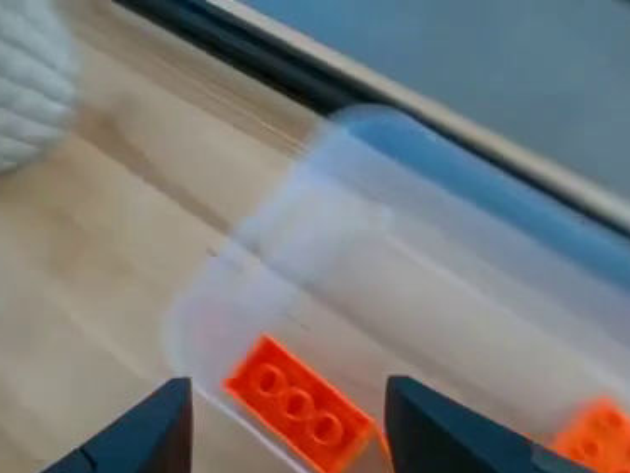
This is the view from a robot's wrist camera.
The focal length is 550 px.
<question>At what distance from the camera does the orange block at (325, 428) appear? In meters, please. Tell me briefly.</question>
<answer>The orange block at (325, 428) sits 0.25 meters from the camera.</answer>
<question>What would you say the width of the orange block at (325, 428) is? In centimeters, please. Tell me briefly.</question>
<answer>The real-world width of the orange block at (325, 428) is close to 3 centimeters.</answer>
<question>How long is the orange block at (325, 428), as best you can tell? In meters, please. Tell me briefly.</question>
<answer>The real-world length of the orange block at (325, 428) comes to approximately 0.07 meters.</answer>
